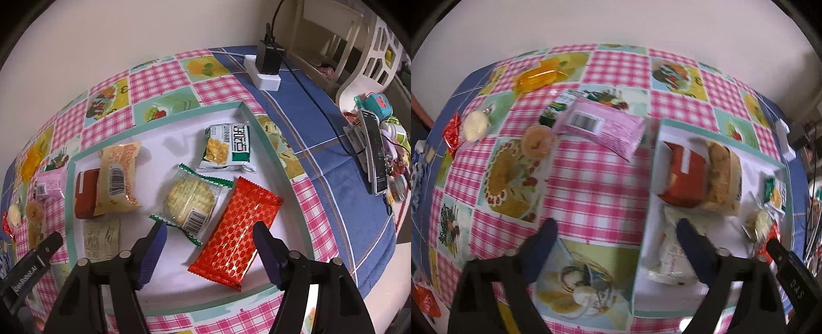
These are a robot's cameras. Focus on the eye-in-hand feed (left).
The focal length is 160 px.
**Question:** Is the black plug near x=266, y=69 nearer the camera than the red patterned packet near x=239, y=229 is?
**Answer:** No.

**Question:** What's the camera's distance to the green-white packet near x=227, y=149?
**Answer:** Approx. 17.6 cm.

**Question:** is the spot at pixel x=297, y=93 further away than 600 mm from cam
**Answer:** No.

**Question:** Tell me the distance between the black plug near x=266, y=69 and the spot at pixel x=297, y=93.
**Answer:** Approx. 9.2 cm.

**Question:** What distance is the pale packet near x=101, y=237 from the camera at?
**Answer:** Approx. 15.2 cm.

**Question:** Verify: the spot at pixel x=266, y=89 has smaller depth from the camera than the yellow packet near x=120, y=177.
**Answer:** No.

